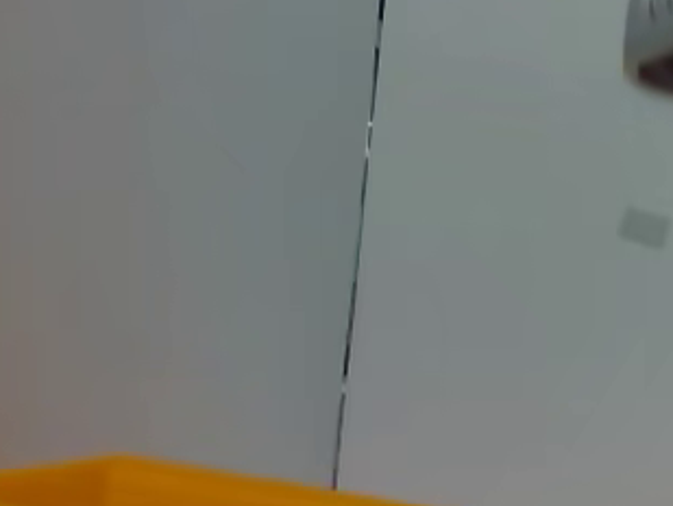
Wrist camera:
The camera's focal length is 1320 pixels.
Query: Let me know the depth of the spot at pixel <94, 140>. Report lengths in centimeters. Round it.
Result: About 68 centimeters from the camera.
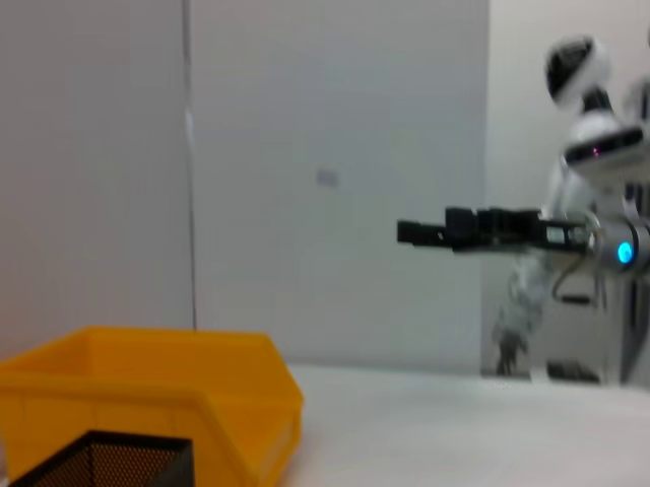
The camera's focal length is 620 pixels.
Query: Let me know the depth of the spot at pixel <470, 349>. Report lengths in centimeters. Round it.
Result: About 81 centimeters from the camera.
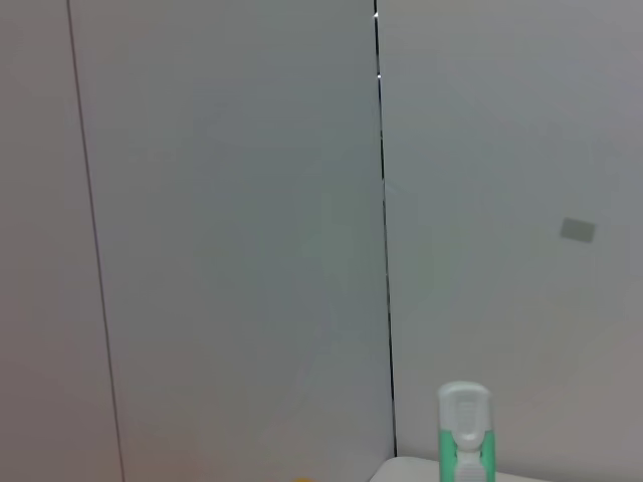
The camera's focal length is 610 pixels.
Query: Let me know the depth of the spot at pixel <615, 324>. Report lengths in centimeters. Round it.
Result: About 60 centimeters from the camera.
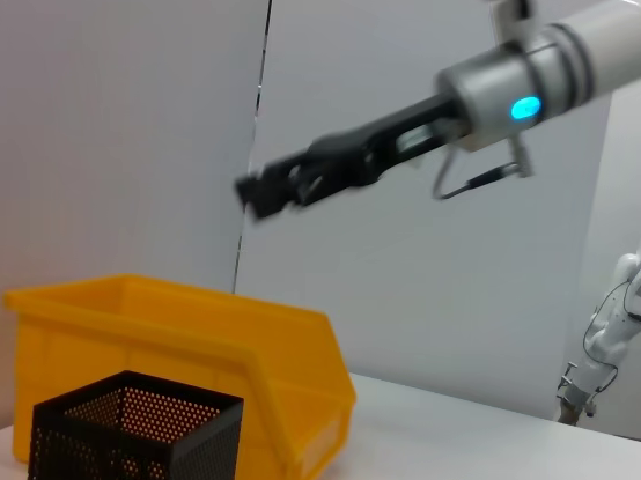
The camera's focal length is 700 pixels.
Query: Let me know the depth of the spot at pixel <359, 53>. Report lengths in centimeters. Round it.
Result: About 82 centimeters from the camera.
